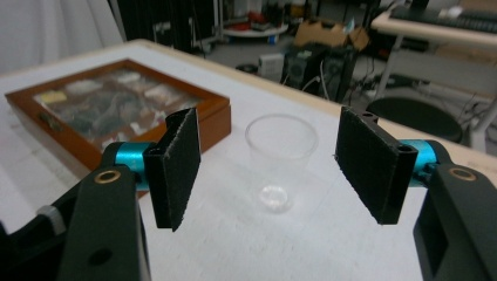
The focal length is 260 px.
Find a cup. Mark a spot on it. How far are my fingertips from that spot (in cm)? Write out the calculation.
Where the fingertips would meet: pixel (268, 155), depth ≈ 11.2 cm
Cup: pixel (280, 135), depth ≈ 28.0 cm
Forward = object depth - fingertip depth = 28.0 - 11.2 = 16.8 cm
Right of the fingertips ≈ 2.7 cm
Down from the fingertips ≈ -1.2 cm
Straight-line distance = √(forward² + right² + down²) = √(16.8² + 2.7² + (-1.2)²) = 17.1 cm
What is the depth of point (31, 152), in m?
0.35
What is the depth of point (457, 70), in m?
1.43
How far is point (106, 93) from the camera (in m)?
0.39
